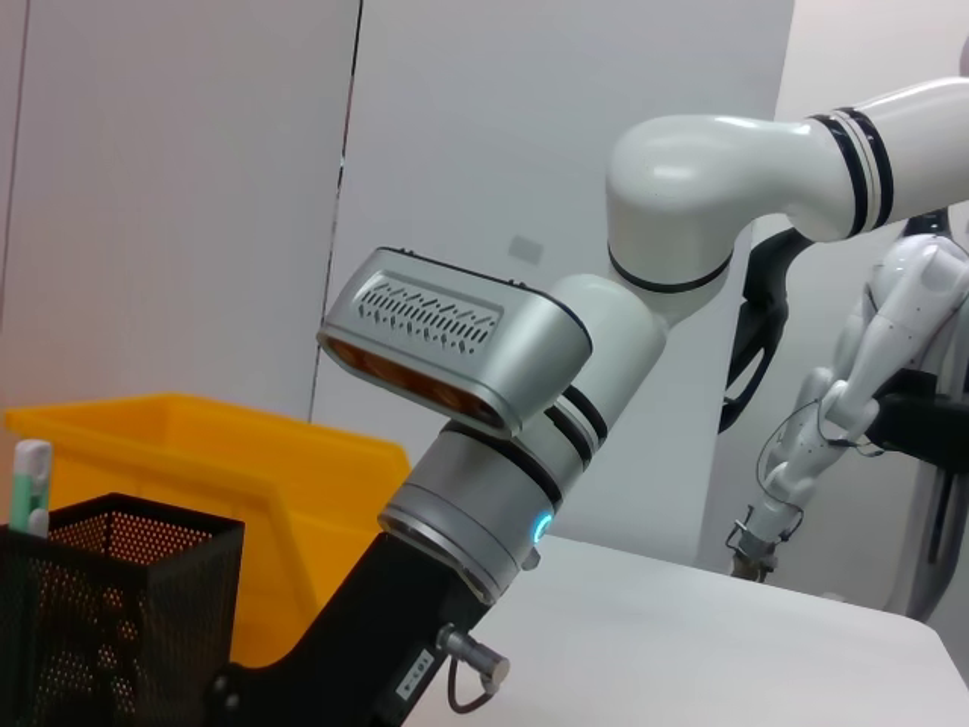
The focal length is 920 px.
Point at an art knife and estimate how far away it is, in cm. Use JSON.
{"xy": [31, 482], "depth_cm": 37.3}
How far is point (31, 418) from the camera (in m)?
0.511
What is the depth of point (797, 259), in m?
2.399
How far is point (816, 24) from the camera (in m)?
2.317
